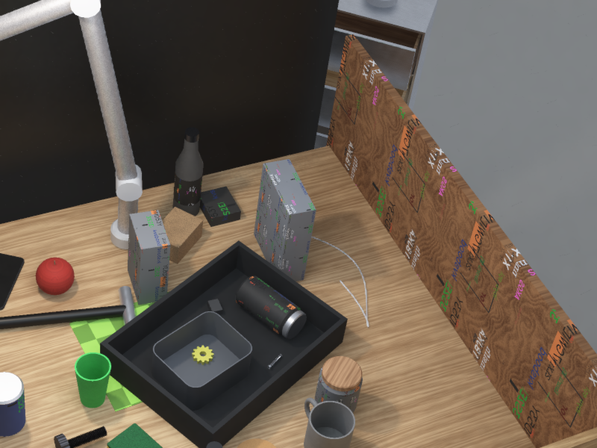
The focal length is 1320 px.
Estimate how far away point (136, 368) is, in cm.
252.0
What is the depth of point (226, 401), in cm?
257.9
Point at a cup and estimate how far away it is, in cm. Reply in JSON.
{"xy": [92, 378], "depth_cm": 254.7}
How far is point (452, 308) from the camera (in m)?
2.769
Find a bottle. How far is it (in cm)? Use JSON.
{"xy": [189, 175], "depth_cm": 282.4}
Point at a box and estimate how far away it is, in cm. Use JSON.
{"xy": [148, 256], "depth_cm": 262.9}
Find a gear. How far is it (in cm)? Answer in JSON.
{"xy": [202, 358], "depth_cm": 263.0}
